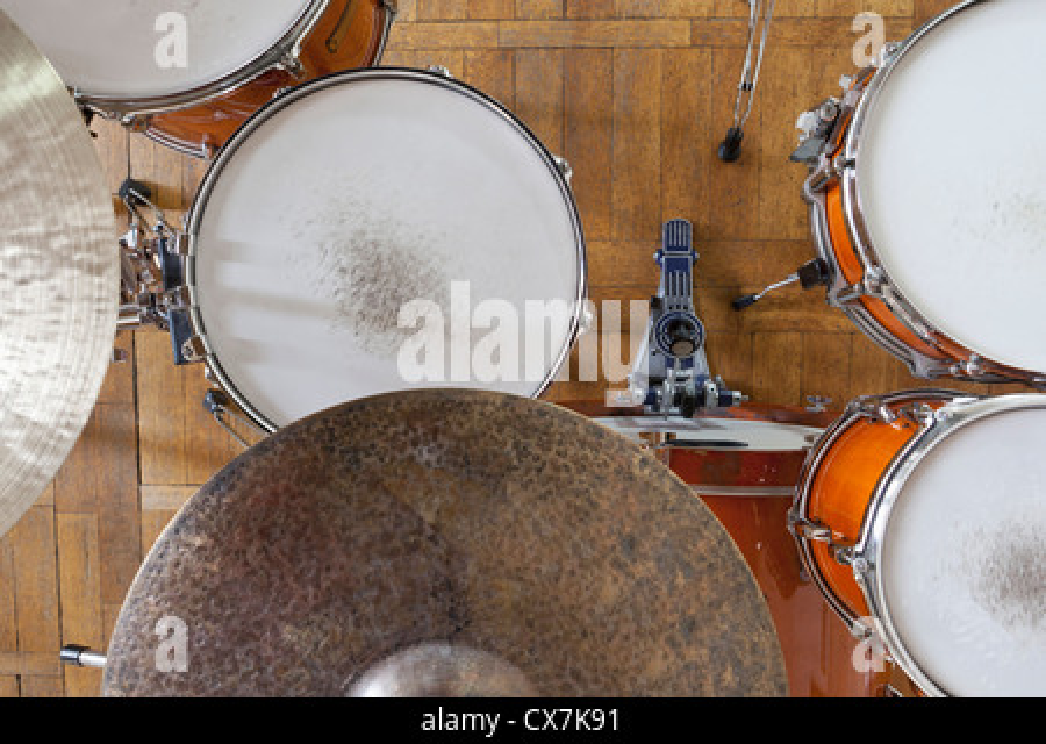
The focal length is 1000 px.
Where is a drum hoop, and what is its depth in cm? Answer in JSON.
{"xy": [335, 82], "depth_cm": 91.5}
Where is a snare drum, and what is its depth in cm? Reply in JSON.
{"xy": [382, 249], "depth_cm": 92.4}
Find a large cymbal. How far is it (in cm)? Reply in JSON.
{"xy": [442, 568], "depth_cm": 67.4}
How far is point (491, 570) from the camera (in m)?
0.674
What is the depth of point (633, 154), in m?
1.262
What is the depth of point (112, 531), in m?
1.302
